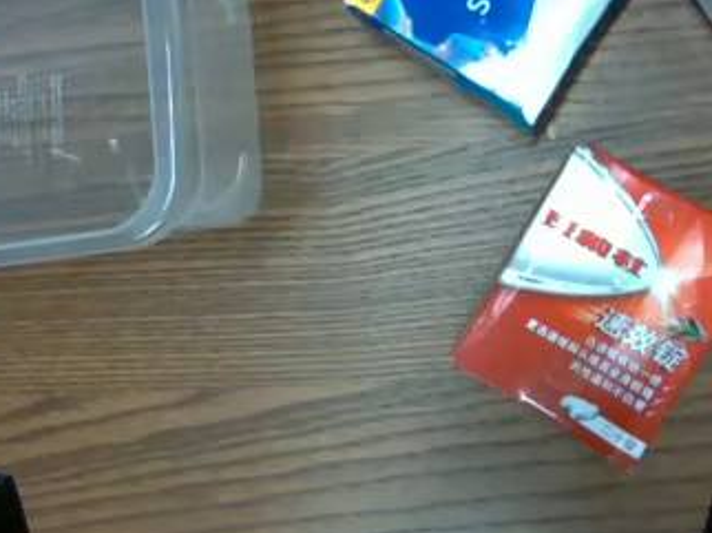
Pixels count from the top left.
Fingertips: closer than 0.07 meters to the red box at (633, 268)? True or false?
False.
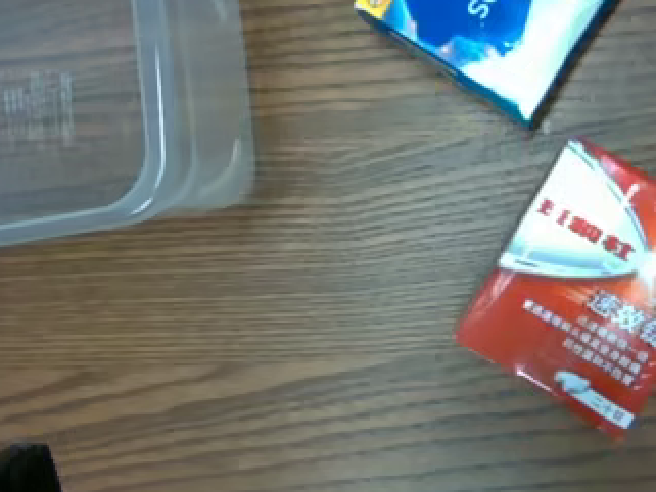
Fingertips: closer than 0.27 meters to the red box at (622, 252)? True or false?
True.
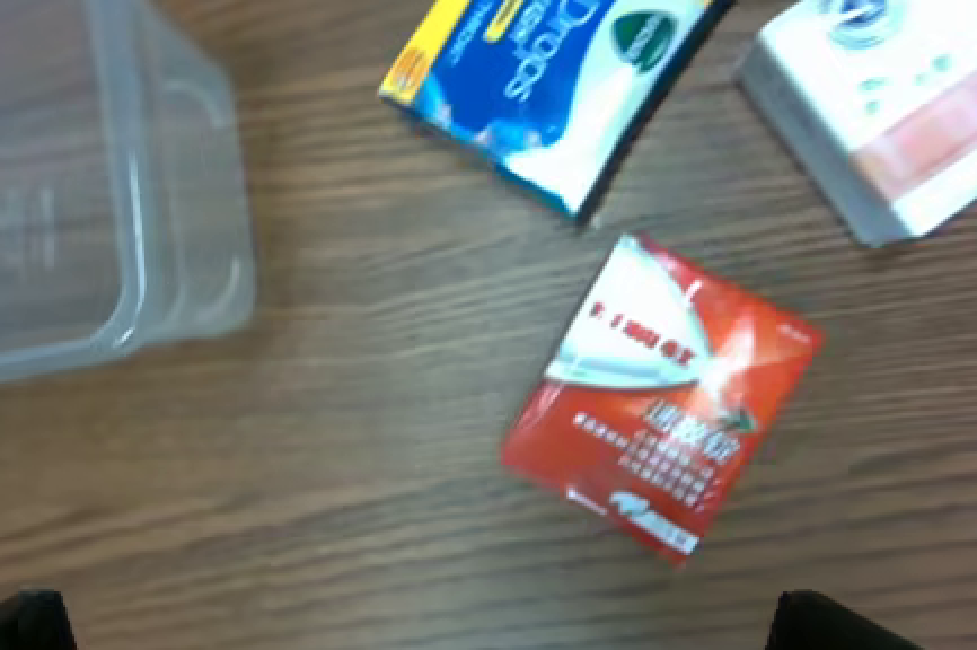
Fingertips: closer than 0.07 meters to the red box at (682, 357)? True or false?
False.
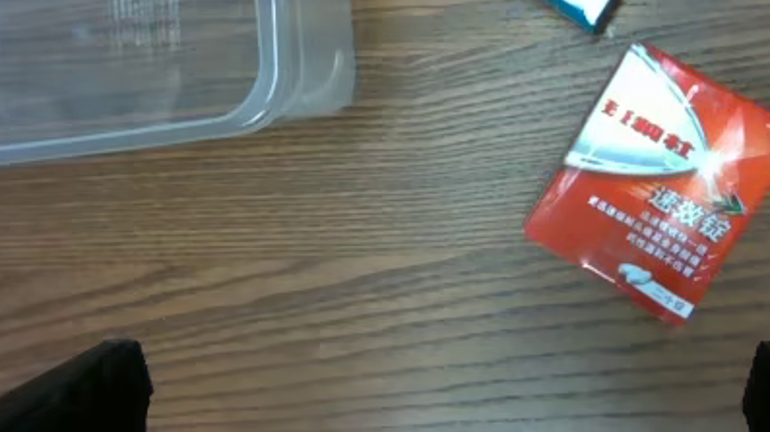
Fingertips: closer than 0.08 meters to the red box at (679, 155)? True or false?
False.
